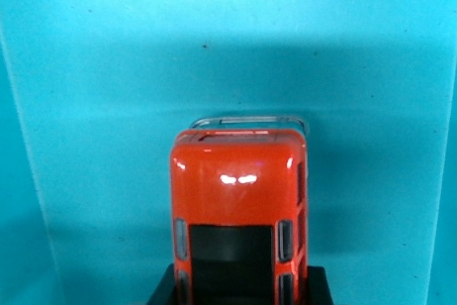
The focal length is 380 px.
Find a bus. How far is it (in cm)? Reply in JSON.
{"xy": [237, 166], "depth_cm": 12.0}
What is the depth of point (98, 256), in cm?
20.6
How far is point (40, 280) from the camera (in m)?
0.192
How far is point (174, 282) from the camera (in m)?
0.140
